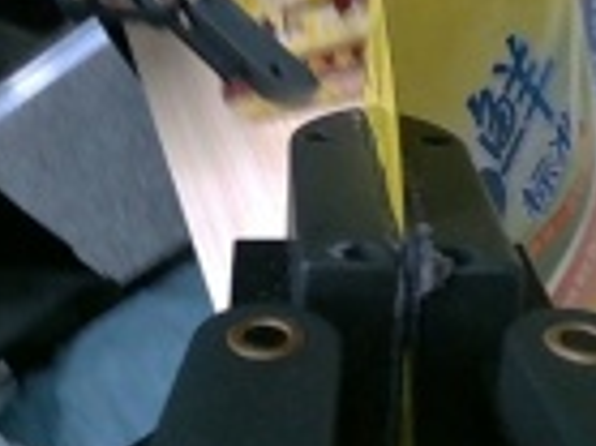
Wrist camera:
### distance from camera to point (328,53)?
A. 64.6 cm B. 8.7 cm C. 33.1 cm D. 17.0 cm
C

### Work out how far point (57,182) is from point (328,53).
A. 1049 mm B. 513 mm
A

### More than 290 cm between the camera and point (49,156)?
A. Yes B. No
B

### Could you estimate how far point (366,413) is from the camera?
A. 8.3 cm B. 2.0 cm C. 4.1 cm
A

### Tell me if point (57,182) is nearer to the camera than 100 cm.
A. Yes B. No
B

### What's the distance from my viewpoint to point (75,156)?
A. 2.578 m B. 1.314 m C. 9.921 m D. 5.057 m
B

